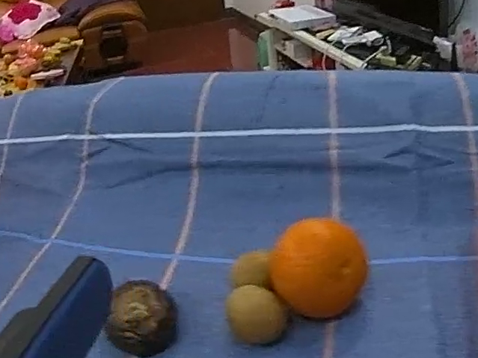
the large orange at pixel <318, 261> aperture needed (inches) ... 1.7
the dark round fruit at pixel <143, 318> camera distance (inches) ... 7.2
